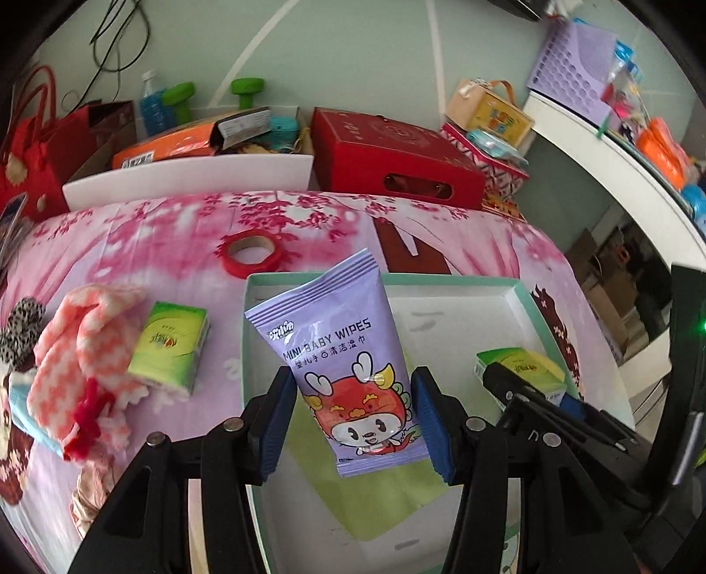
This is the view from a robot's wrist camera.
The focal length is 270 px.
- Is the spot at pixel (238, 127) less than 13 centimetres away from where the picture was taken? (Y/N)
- N
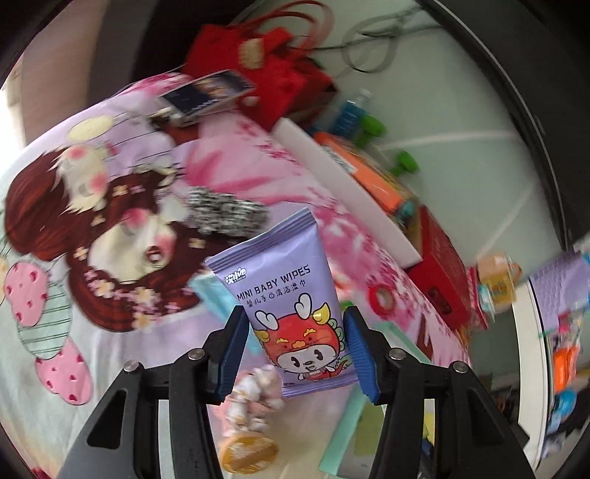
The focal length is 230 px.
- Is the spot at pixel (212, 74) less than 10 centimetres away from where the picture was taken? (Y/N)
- N
